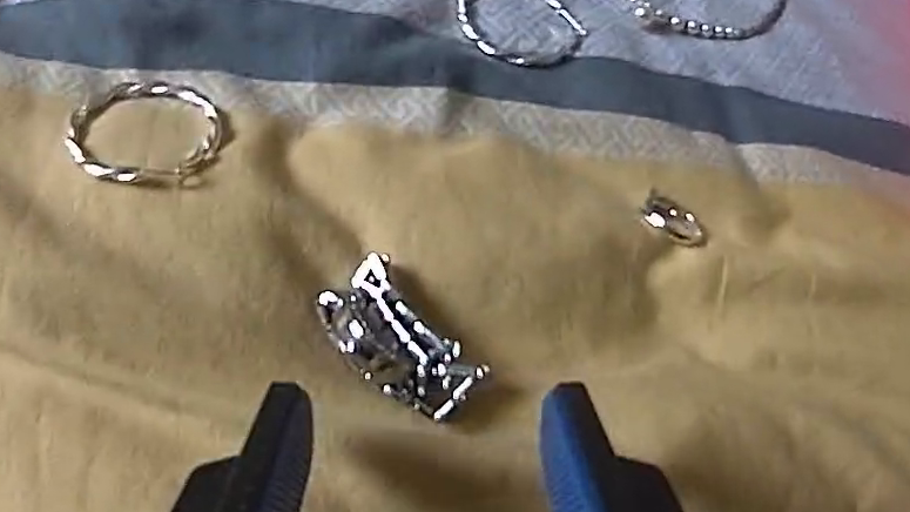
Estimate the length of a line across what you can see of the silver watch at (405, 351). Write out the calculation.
Actual size ≈ 3.7 cm
Edges: (345, 285), (459, 410)
Apparent size = sqrt((459 - 345)^2 + (410 - 285)^2) = 169 px
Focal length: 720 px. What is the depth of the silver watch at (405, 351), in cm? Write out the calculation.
Depth = focal length * actual size / apparent size = 720 * 3.7 / 169 = 15.8 cm
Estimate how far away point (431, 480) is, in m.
0.138
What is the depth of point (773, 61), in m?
0.241
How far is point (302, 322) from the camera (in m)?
0.152
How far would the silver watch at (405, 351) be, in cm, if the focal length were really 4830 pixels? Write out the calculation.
Depth = focal length * actual size / apparent size = 4830 * 3.7 / 169 = 105.7 cm
